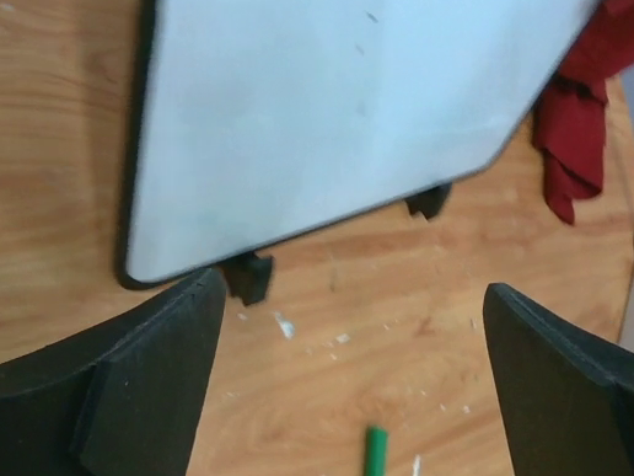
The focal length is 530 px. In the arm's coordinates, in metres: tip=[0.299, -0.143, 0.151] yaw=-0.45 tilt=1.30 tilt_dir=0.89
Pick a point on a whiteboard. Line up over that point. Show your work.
Whiteboard: pixel (360, 39)
Where the gripper would land: (161, 334)
Error right in the image ≈ 0.016 m
Error up in the image ≈ 0.103 m
Image right, in the arm's axes = (cos(yaw), sin(yaw)) = (cos(-0.45), sin(-0.45)) = (0.900, -0.435)
Image up, in the arm's axes = (-sin(yaw), cos(yaw)) = (0.435, 0.900)
Move = error right · image right + error up · image up = 0.016 · (0.900, -0.435) + 0.103 · (0.435, 0.900) = (0.059, 0.086) m
Goal = tip + move = (0.299, -0.143) + (0.059, 0.086) = (0.358, -0.057) m
Distance to move = √(0.059² + 0.086²) = 0.104 m
Lined up already (within 0.02 m)? 0.104 ≥ 0.02, so no
